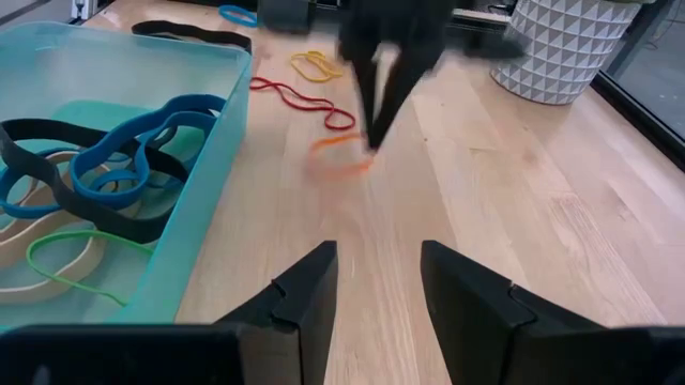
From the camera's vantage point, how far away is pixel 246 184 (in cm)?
28.1

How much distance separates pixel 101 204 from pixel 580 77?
51.7cm

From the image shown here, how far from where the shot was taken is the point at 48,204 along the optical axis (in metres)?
0.222

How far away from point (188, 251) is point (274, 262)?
5.5cm

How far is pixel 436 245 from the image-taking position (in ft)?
0.332

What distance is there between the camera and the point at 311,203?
27.6 cm

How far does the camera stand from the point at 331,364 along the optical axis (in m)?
0.193

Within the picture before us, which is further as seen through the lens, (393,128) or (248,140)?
(393,128)

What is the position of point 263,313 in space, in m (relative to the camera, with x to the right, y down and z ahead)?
(-0.014, 0.021, 0.062)

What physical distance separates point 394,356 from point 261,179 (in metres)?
0.168

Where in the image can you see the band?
[340, 153]

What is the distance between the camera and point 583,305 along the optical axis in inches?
9.54

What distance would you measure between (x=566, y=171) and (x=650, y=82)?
11.432 ft

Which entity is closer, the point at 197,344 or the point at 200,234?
the point at 197,344

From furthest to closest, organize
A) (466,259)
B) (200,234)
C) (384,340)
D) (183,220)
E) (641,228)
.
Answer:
(641,228)
(200,234)
(384,340)
(183,220)
(466,259)

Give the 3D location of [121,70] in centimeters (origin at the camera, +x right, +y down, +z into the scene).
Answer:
(-20.5, -11.5, 31.7)

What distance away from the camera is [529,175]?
1.120 feet

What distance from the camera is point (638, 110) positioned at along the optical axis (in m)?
0.449
